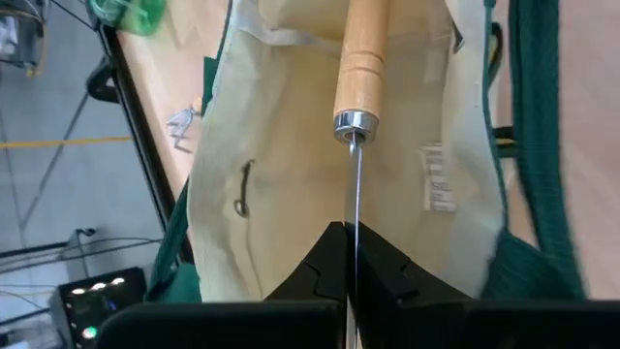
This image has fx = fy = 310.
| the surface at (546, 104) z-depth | 17.5 cm |
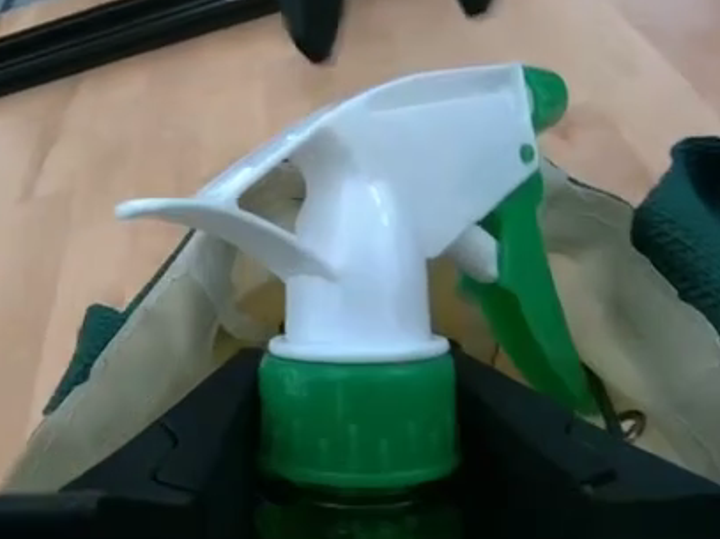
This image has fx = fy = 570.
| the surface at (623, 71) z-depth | 33.2 cm |
